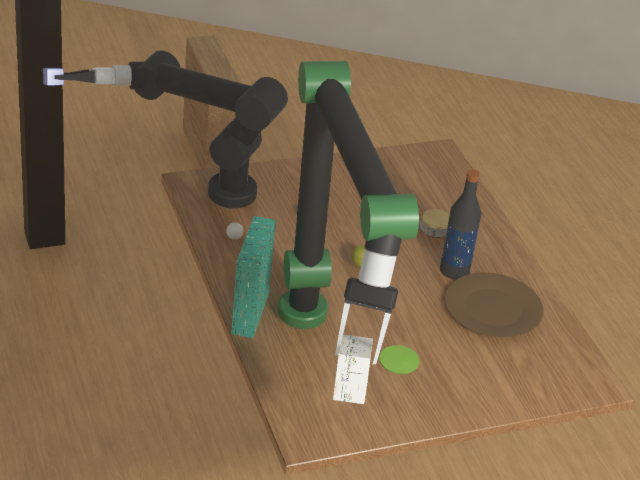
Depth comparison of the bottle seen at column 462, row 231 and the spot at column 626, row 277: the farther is the spot at column 626, row 277.
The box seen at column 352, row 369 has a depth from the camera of 283 cm.
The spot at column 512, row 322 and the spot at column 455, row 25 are 283 cm apart.
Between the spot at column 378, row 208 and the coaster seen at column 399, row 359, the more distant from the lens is the coaster seen at column 399, row 359.
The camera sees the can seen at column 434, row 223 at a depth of 375 cm.
